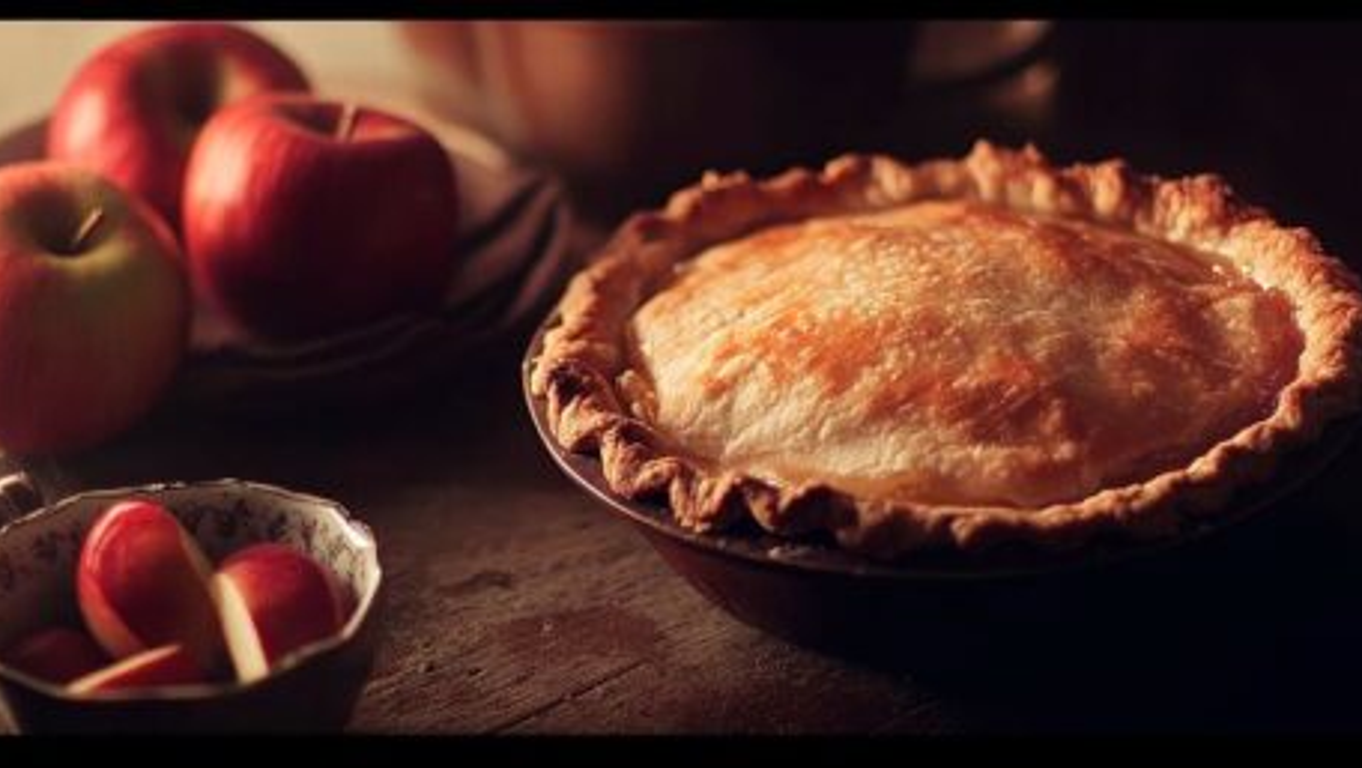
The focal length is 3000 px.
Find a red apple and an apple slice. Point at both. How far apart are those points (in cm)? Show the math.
Red apple: at (43, 309), depth ≈ 89.5 cm
Apple slice: at (147, 584), depth ≈ 77.2 cm
Gap in the image plane ≈ 9.0 cm
Depth gap = 89.5 - 77.2 = 12.3 cm
Straight-line distance = √(gap in the image plane² + depth gap²) = √(9.0² + 12.3²) = 15.2 cm
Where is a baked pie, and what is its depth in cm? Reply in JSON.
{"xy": [948, 354], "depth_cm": 80.5}
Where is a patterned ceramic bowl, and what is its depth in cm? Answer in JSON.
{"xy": [222, 524], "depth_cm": 80.9}
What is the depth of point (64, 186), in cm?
92.5
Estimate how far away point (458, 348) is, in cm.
96.2
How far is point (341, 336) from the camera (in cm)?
94.7
